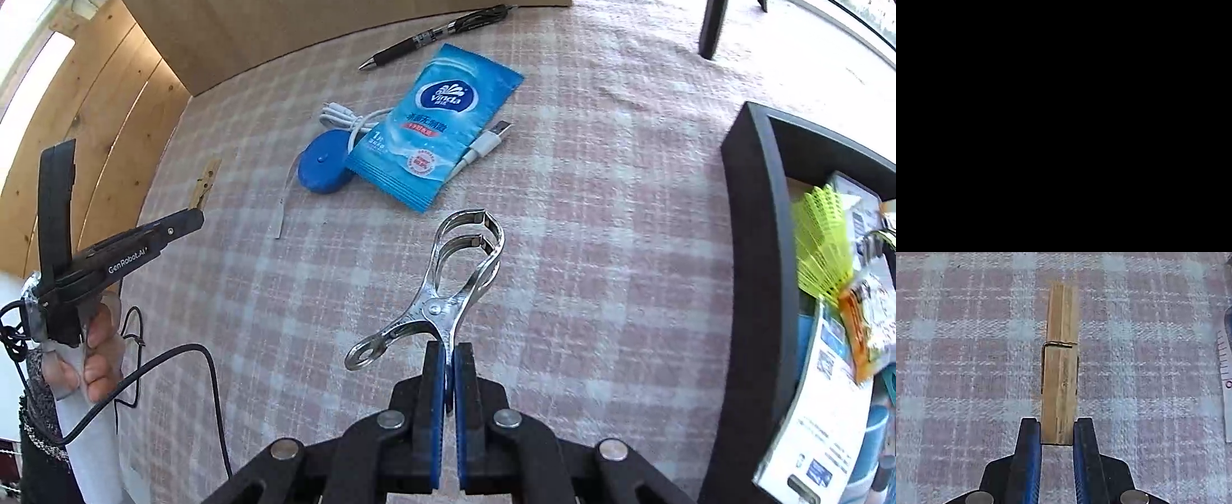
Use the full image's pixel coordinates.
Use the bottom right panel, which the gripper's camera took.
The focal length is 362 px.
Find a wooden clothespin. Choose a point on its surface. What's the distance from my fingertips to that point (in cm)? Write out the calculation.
Where the fingertips would meet: at (1057, 428), depth ≈ 13.1 cm
Wooden clothespin: at (1061, 360), depth ≈ 13.3 cm
Ahead = object depth - fingertip depth = 13.3 - 13.1 = 0.2 cm
Right of the fingertips ≈ 0.1 cm
Down from the fingertips ≈ -2.5 cm
Straight-line distance = sqrt(ahead^2 + right^2 + down^2) = sqrt(0.2^2 + 0.1^2 + (-2.5)^2) = 2.5 cm
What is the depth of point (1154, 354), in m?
0.173
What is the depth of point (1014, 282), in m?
0.182
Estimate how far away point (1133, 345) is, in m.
0.174
